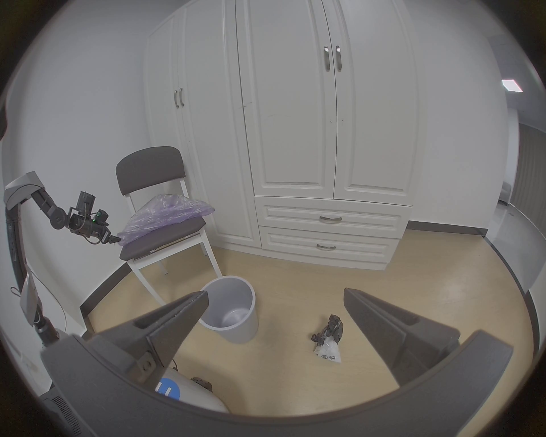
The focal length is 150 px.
distance from camera to the surface at (x=256, y=224) (centimeters) = 86.9
the surface at (x=256, y=235) camera depth (centimeters) = 91.5
depth reading for the surface at (x=272, y=342) (centimeters) = 51.5
which farther the surface at (x=189, y=210) or the surface at (x=263, y=264) = surface at (x=263, y=264)
larger camera distance the surface at (x=273, y=324) or the surface at (x=300, y=270) = surface at (x=300, y=270)
